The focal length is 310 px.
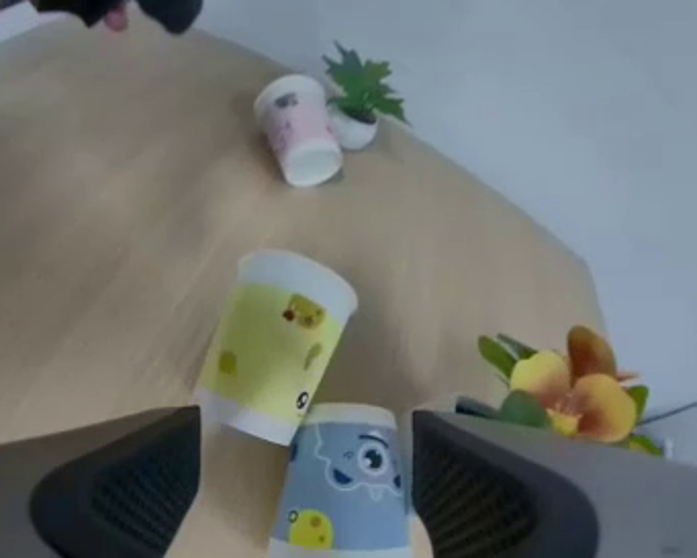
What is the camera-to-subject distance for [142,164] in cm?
21.1

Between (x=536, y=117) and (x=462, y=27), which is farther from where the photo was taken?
(x=536, y=117)

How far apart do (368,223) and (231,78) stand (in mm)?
260

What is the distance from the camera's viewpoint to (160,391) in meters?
0.15

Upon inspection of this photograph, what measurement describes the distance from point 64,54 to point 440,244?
513mm

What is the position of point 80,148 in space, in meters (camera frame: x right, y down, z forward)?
(-0.224, -0.110, 0.188)

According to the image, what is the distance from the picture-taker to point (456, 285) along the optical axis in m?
0.32

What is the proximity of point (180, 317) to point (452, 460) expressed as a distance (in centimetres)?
17.1

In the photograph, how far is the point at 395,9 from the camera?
349mm

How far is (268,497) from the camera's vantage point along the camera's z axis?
0.15 meters

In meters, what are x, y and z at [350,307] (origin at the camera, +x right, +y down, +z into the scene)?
(0.001, 0.016, 0.172)

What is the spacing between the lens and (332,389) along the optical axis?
20.5 centimetres

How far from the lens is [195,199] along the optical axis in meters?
0.22

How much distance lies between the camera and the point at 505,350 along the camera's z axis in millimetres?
163

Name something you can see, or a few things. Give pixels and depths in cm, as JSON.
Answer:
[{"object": "blue cup", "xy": [344, 501], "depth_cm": 11.9}]

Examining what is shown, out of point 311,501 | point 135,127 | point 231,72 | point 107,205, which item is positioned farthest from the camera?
point 231,72

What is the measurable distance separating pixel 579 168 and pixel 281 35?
55.3cm

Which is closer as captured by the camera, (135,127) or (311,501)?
(311,501)
